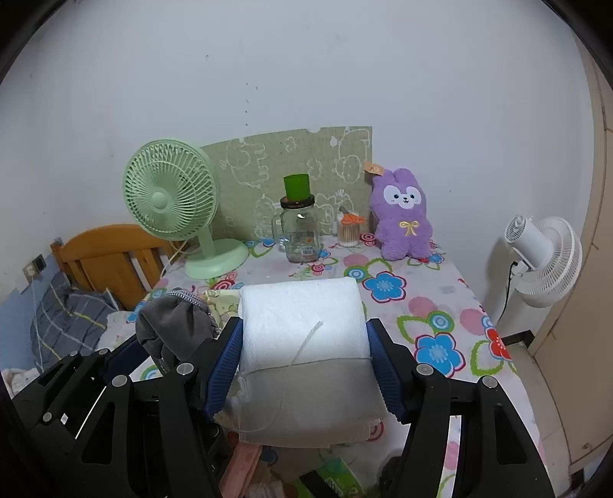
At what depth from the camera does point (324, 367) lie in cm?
9.0

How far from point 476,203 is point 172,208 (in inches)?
30.31

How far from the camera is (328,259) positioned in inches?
20.46

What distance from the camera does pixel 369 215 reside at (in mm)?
599

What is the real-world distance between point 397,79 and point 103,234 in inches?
41.38

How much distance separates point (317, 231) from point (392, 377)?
438mm

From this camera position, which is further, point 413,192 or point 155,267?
point 155,267

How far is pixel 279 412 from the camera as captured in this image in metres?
0.079

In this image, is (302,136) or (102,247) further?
(102,247)

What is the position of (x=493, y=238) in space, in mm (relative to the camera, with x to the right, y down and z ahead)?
(622, -80, 592)

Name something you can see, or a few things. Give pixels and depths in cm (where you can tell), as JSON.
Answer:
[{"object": "white standing fan", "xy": [544, 261]}, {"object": "white towel", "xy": [303, 333], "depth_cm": 10.1}, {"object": "gray pouch", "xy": [172, 326], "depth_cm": 11.8}]

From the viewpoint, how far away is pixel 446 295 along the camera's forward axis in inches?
14.69

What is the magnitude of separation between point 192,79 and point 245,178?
12.78 inches

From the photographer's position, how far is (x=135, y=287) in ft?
2.511

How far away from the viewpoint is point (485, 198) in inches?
20.91

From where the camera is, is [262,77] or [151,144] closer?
[151,144]

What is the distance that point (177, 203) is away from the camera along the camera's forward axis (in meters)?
0.374

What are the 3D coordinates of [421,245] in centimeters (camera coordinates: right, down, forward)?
(25.2, -3.7, 46.6)
